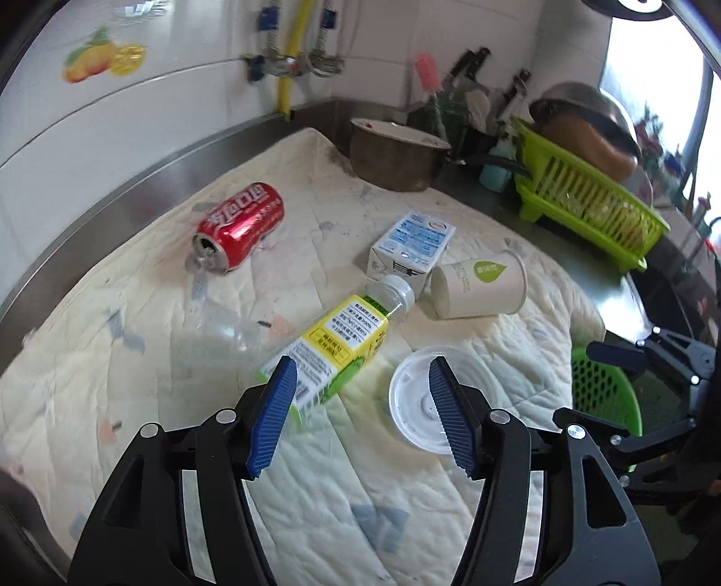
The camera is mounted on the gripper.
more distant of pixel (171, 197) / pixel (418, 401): Pixel (171, 197).
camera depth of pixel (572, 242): 48.1 cm.
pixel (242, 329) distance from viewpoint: 24.3 cm.
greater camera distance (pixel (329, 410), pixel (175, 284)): Pixel (175, 284).
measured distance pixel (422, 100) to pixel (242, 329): 60.1 cm.
